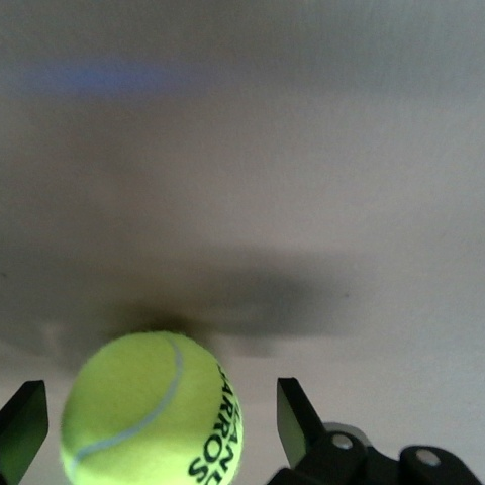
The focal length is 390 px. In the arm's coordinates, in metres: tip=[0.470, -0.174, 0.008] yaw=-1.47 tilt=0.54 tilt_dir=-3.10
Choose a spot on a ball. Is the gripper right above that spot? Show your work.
Ball: pixel (151, 409)
Where the gripper would land: (164, 361)
Gap right in the picture ≈ 0.000 m
Gap up in the picture ≈ 0.034 m (measured parallel to the ground, though from here the point appears below the landing spot)
Picture right, in the arm's axes = (cos(yaw), sin(yaw)) = (cos(-1.47), sin(-1.47)) = (0.101, -0.995)
Picture up, in the arm's axes = (-sin(yaw), cos(yaw)) = (0.995, 0.101)
Move = gap right × picture right + gap up × picture up = 0.000 × (0.101, -0.995) + 0.034 × (0.995, 0.101) = (0.034, 0.003) m
Target = tip + move = (0.470, -0.174) + (0.034, 0.003) = (0.504, -0.171) m
Length of the move = √(0.034² + 0.003²) = 0.034 m
Lined up (within 0.02 m)? 0.034 ≥ 0.02, so no
